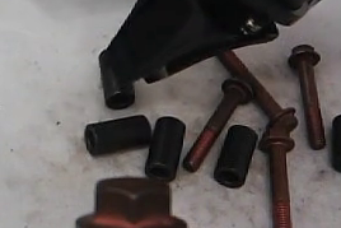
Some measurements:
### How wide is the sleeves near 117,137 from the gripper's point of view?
0.017m

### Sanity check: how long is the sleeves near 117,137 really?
0.036m

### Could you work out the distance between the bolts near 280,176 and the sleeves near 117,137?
0.096m

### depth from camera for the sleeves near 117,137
0.336m

